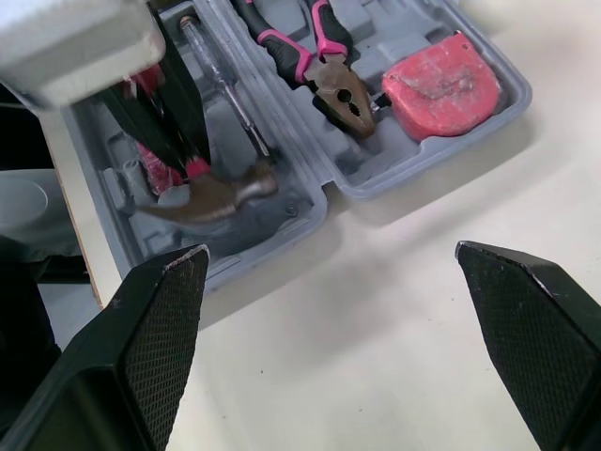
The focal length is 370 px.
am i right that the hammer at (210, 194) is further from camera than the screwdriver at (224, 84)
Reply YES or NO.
NO

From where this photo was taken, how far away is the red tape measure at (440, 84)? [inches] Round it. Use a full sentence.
The z-distance from the camera to the red tape measure at (440, 84) is 8 in.

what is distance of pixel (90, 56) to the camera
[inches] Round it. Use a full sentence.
The distance from the camera to pixel (90, 56) comes out to 3 in.

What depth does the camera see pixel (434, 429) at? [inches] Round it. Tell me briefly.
The depth of pixel (434, 429) is 7 in.

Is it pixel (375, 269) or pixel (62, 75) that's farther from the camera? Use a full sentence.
Comparing pixel (62, 75) and pixel (375, 269), the more distant object is pixel (375, 269).

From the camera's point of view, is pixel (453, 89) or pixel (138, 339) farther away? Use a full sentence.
Comparing how far pixel (138, 339) and pixel (453, 89) are from the camera, the farther is pixel (453, 89).

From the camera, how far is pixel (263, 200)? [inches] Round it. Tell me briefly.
Pixel (263, 200) appears at a camera distance of 8 in.

